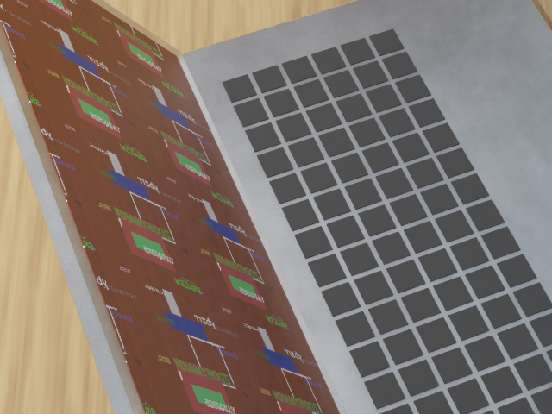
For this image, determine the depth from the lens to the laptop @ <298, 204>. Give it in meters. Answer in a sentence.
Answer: The depth is 0.737 m.
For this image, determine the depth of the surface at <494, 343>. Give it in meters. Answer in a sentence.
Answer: The depth is 0.690 m.
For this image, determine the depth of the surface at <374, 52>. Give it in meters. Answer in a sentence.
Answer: The depth is 0.797 m.
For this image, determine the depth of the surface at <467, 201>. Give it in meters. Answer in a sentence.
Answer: The depth is 0.738 m.
